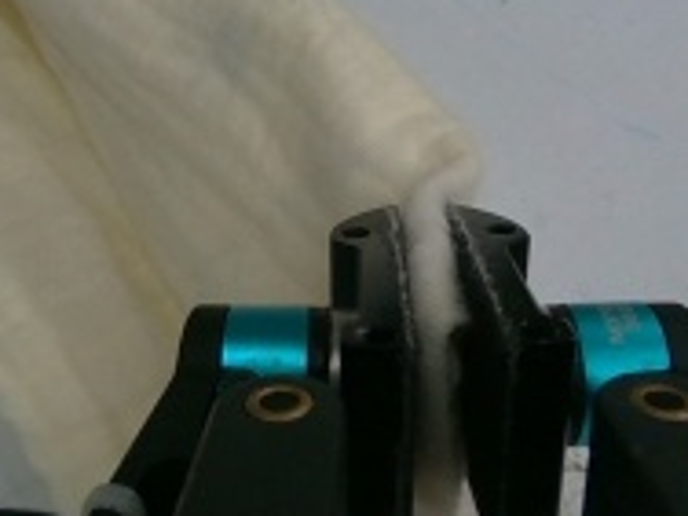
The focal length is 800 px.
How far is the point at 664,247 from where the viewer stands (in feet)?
0.614

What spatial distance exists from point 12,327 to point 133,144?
0.130 feet

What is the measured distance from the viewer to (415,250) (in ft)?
0.323

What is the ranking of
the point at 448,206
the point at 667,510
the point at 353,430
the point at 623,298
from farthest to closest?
1. the point at 623,298
2. the point at 448,206
3. the point at 353,430
4. the point at 667,510

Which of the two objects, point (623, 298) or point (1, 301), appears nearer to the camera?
point (1, 301)

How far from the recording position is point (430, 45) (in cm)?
21.6

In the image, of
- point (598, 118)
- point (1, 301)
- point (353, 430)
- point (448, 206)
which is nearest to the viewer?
point (353, 430)

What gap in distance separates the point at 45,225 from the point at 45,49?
45 mm

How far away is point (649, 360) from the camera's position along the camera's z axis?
7.9 cm

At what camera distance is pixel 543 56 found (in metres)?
0.223

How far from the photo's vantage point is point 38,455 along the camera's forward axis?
13.2 cm

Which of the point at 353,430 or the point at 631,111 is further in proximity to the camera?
the point at 631,111

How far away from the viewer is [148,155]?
139 mm

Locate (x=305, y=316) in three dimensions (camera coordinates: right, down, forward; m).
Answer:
(-0.004, 0.006, 0.084)

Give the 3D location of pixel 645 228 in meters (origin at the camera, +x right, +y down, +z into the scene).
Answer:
(0.072, -0.007, 0.189)

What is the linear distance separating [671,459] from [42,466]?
0.104 meters

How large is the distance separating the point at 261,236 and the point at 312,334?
0.042 metres

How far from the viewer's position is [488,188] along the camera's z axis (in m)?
0.188

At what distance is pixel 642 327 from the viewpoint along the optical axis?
81 mm

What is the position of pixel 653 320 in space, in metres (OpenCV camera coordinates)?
(0.032, 0.006, 0.082)

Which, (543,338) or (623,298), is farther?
(623,298)

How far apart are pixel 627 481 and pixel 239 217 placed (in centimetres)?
7.6
